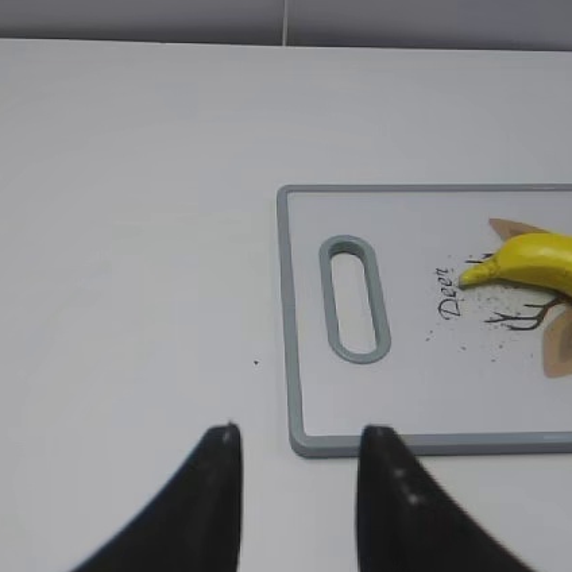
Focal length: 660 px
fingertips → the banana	36.3 centimeters
